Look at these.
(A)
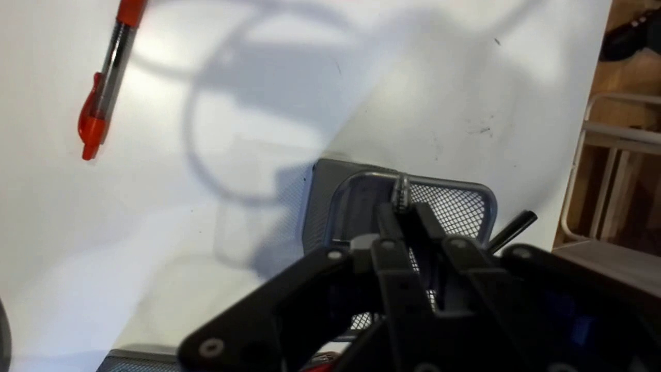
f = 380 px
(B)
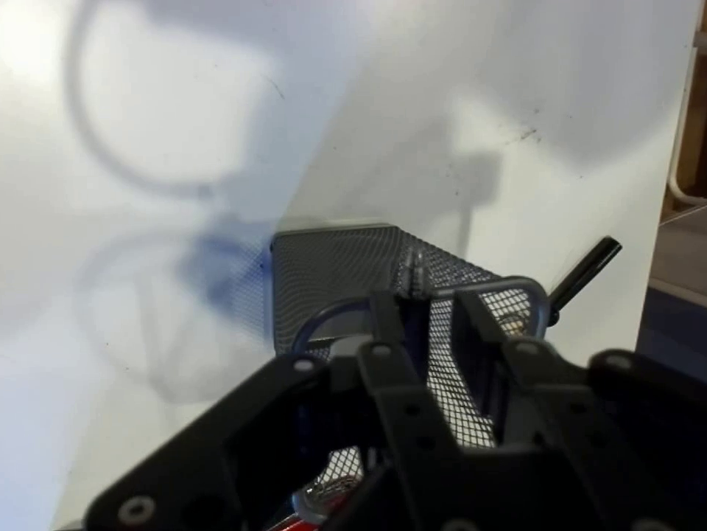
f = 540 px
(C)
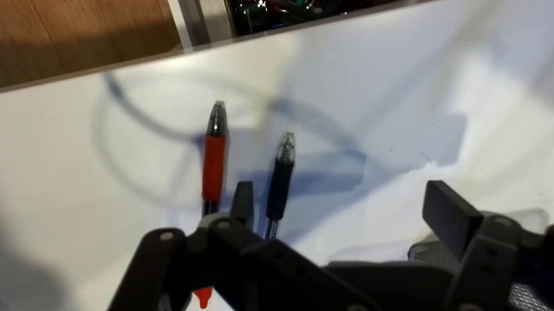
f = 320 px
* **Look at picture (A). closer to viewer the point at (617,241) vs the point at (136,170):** the point at (136,170)
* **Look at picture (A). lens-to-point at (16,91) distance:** 22.7 centimetres
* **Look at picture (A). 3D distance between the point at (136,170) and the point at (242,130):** 7.6 centimetres
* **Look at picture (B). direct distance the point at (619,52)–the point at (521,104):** 6.1 centimetres
